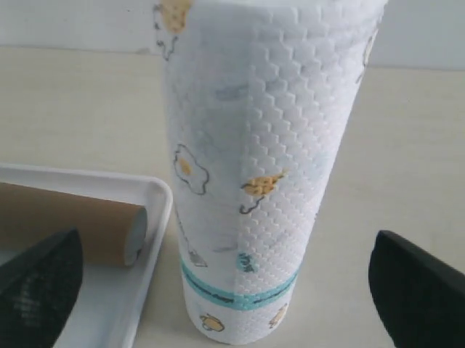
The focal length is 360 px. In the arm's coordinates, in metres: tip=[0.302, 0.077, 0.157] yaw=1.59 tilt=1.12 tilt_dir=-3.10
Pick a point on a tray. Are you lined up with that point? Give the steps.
Tray: pixel (104, 319)
Going straight down, the gripper lands: below the image
Error right in the image ≈ -0.097 m
Error up in the image ≈ 0.040 m
Image right, in the arm's axes = (cos(yaw), sin(yaw)) = (cos(1.59), sin(1.59)) = (-0.019, 1.000)
Image up, in the arm's axes = (-sin(yaw), cos(yaw)) = (-1.000, -0.019)
Move = error right * image right + error up * image up = -0.097 * (-0.019, 1.000) + 0.040 * (-1.000, -0.019) = (-0.038, -0.098) m
Target = tip + move = (0.302, 0.077) + (-0.038, -0.098) = (0.264, -0.021) m
Length of the move = sqrt((-0.038)^2 + (-0.098)^2) = 0.105 m
Lined up (within 0.02 m)? 0.105 >= 0.02, so no
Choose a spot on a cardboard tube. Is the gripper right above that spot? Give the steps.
Cardboard tube: pixel (112, 228)
Going straight down, the gripper lands: below the image
Error right in the image ≈ -0.092 m
Error up in the image ≈ 0.093 m
Image right, in the arm's axes = (cos(yaw), sin(yaw)) = (cos(1.59), sin(1.59)) = (-0.019, 1.000)
Image up, in the arm's axes = (-sin(yaw), cos(yaw)) = (-1.000, -0.019)
Move = error right * image right + error up * image up = -0.092 * (-0.019, 1.000) + 0.093 * (-1.000, -0.019) = (-0.091, -0.094) m
Target = tip + move = (0.302, 0.077) + (-0.091, -0.094) = (0.211, -0.017) m
Length of the move = sqrt((-0.091)^2 + (-0.094)^2) = 0.131 m
Lined up (within 0.02 m)? 0.131 >= 0.02, so no
